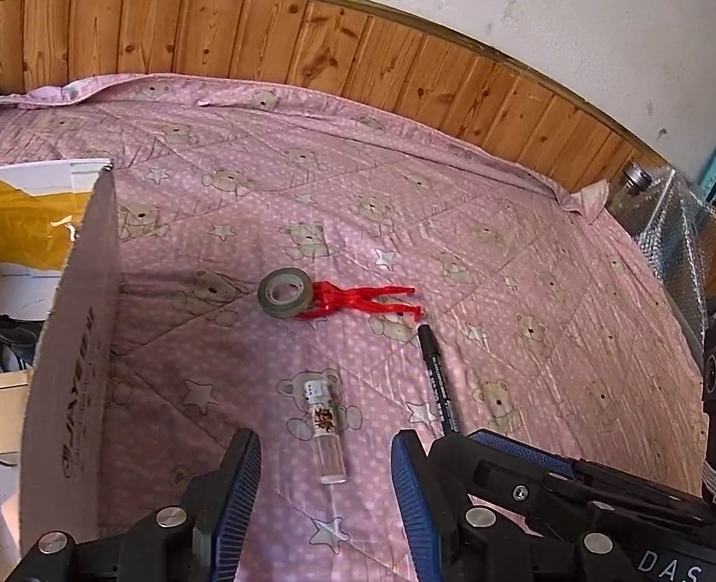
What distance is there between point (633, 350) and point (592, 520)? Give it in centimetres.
Roughly 57.8 centimetres.

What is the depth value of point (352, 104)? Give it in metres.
Looks like 0.623 metres.

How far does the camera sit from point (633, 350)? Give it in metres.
Close to 0.527 metres.

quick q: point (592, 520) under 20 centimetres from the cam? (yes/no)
yes

